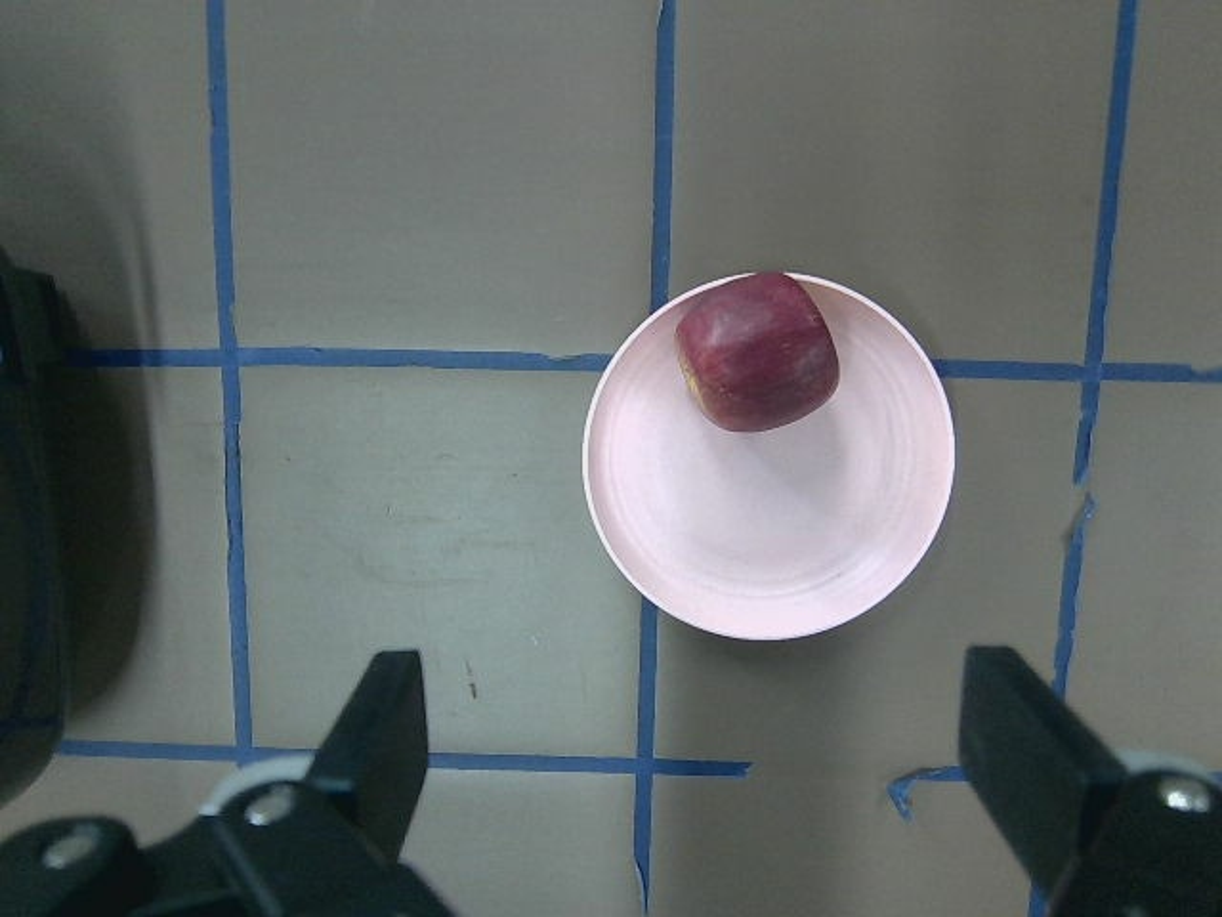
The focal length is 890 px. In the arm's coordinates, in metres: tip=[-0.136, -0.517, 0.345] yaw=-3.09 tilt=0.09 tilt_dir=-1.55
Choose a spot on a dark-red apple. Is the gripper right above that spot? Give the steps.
Dark-red apple: at (757, 352)
Spot straight below the gripper: (660, 454)
Error right in the image ≈ 0.045 m
Error up in the image ≈ 0.056 m
Image right, in the arm's axes = (cos(yaw), sin(yaw)) = (cos(-3.09), sin(-3.09)) = (-0.999, -0.052)
Image up, in the arm's axes = (-sin(yaw), cos(yaw)) = (0.052, -0.999)
Move = error right × image right + error up × image up = 0.045 × (-0.999, -0.052) + 0.056 × (0.052, -0.999) = (-0.042, -0.058) m
Goal = tip + move = (-0.136, -0.517) + (-0.042, -0.058) = (-0.178, -0.575) m
Length of the move = √((-0.042)² + (-0.058)²) = 0.072 m
Lined up (within 0.02 m)? 0.072 ≥ 0.02, so no
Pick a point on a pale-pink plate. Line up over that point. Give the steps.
Pale-pink plate: at (764, 545)
Spot straight below the gripper: (660, 454)
Error right in the image ≈ 0.058 m
Error up in the image ≈ -0.053 m
Image right, in the arm's axes = (cos(yaw), sin(yaw)) = (cos(-3.09), sin(-3.09)) = (-0.999, -0.052)
Image up, in the arm's axes = (-sin(yaw), cos(yaw)) = (0.052, -0.999)
Move = error right × image right + error up × image up = 0.058 × (-0.999, -0.052) + (-0.053) × (0.052, -0.999) = (-0.061, 0.050) m
Goal = tip + move = (-0.136, -0.517) + (-0.061, 0.050) = (-0.197, -0.467) m
Length of the move = √((-0.061)² + 0.050²) = 0.079 m
Already lined up (within 0.02 m)? 0.079 ≥ 0.02, so no
